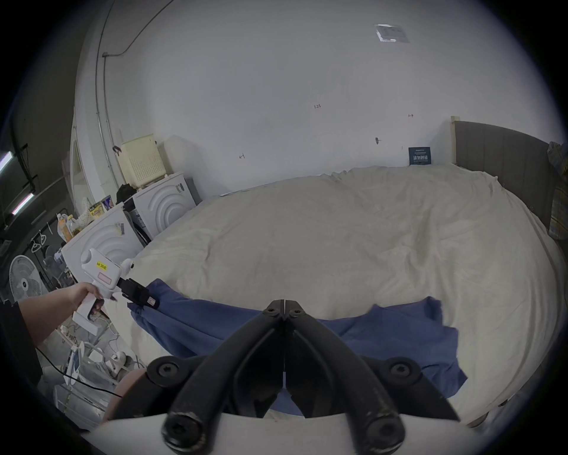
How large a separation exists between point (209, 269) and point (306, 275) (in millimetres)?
291

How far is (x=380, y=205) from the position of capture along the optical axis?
1.641 feet

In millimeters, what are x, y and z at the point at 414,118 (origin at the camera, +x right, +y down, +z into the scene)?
(828, -698, 703)

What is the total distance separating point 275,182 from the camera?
3.776 ft

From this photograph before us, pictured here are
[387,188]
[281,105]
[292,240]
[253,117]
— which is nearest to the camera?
[292,240]

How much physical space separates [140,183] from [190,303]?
1412 mm

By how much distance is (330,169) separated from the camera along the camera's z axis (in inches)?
42.41

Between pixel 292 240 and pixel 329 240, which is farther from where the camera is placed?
pixel 292 240

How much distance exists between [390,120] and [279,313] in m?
1.202

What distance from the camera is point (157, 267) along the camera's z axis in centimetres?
56.0

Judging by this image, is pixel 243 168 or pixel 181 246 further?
pixel 243 168

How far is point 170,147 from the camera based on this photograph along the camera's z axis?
1.332 m

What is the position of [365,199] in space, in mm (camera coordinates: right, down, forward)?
(299, -104, 564)

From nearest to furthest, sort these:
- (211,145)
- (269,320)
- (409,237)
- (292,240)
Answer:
(269,320), (409,237), (292,240), (211,145)

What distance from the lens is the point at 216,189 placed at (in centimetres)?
144.2

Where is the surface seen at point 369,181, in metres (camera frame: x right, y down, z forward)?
(0.396, -0.213, 0.697)

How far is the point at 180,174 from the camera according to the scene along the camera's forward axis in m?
1.282

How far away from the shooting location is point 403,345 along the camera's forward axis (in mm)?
151

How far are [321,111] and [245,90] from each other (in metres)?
0.559

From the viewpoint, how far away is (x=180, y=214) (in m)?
1.266

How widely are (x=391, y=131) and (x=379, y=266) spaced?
3.238ft

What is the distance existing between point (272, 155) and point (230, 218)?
63.2 cm
